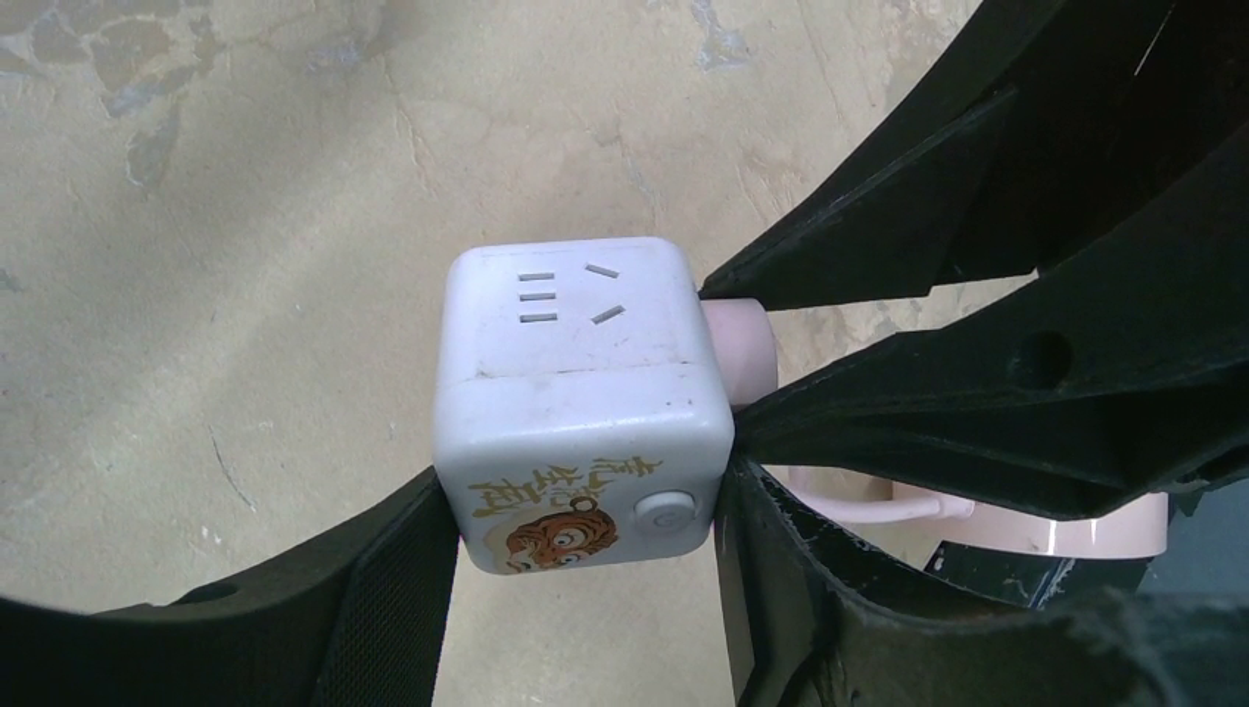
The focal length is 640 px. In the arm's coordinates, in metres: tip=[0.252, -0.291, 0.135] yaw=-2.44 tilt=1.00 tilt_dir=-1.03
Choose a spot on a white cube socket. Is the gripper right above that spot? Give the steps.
White cube socket: at (583, 419)
Going straight down, the gripper lands at: (600, 462)
Error right in the image ~ -0.010 m
Error up in the image ~ 0.008 m
Image right, in the arm's axes = (cos(yaw), sin(yaw)) = (cos(-2.44), sin(-2.44)) = (-0.764, -0.645)
Image up, in the arm's axes = (-sin(yaw), cos(yaw)) = (0.645, -0.764)
Move = error right * image right + error up * image up = -0.010 * (-0.764, -0.645) + 0.008 * (0.645, -0.764) = (0.013, 0.000) m
Target = tip + move = (0.252, -0.291) + (0.013, 0.000) = (0.265, -0.291) m
Distance to move = sqrt(0.013**2 + 0.000**2) = 0.013 m
Lined up (within 0.02 m)? 0.013 < 0.02, so yes
